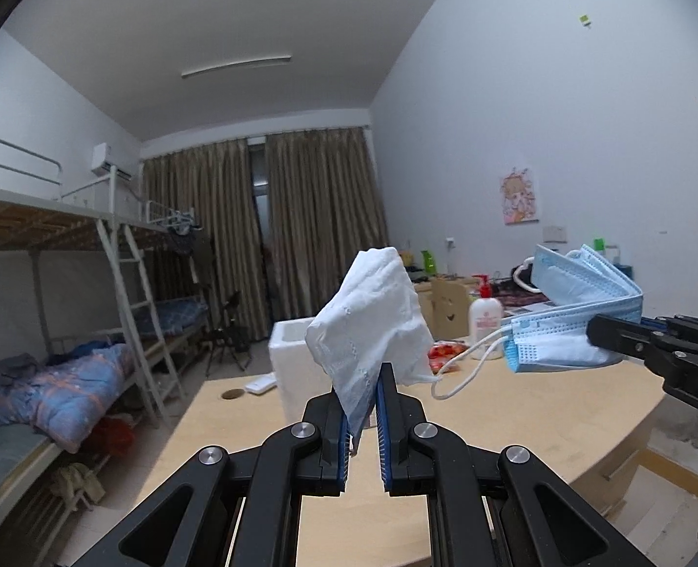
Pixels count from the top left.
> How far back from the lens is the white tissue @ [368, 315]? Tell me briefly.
Depth: 12.1 centimetres.
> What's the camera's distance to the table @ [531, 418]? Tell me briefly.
37.2 centimetres from the camera.
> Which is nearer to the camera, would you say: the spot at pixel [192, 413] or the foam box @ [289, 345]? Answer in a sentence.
The closer one is the foam box @ [289, 345].
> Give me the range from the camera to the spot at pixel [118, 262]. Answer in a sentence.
It's about 144.9 centimetres away.
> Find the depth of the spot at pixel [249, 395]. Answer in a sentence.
It's 60.3 centimetres away.
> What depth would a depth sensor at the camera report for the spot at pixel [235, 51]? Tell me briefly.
Roughly 212.7 centimetres from the viewpoint.
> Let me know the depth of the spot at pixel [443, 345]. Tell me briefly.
68.8 centimetres from the camera.
